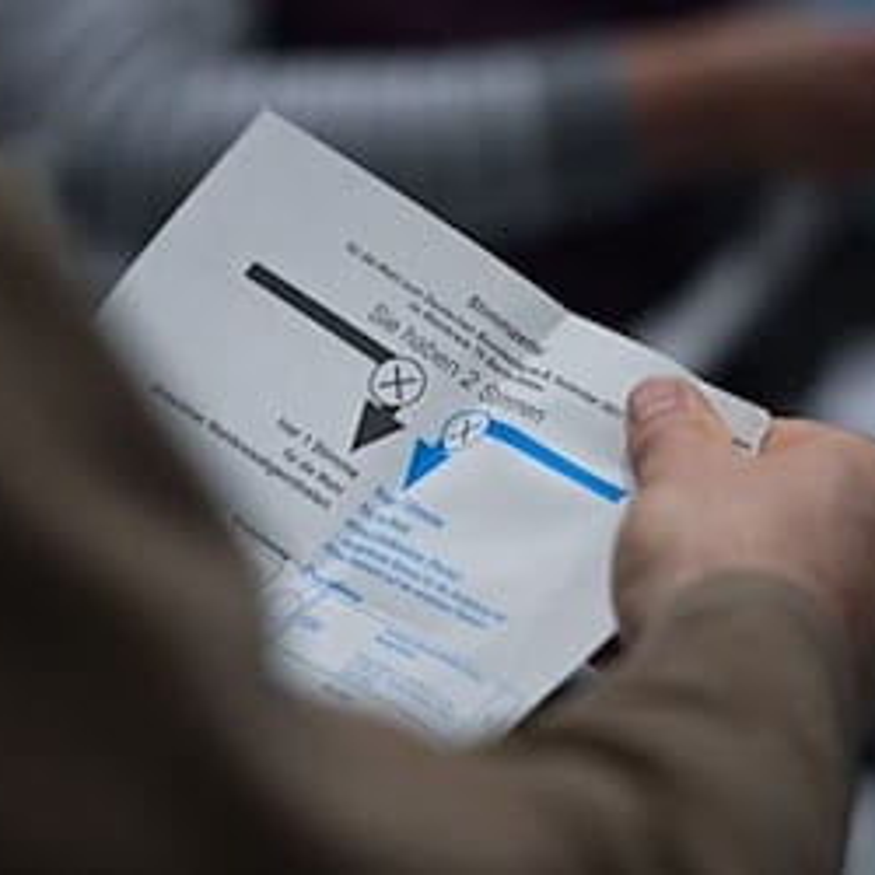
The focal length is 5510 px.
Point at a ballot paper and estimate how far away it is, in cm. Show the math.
Position in the image: (386, 435)
Edges: (211, 176), (561, 680)
Apparent size = sqrt((561 - 211)^2 + (680 - 176)^2) = 614 px
Physical size ≈ 21.0 cm
Depth = focal length * physical size / apparent size = 5510 * 21.0 / 614 = 188.5 cm
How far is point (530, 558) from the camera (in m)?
1.836
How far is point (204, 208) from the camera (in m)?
1.921
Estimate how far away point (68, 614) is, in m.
1.501
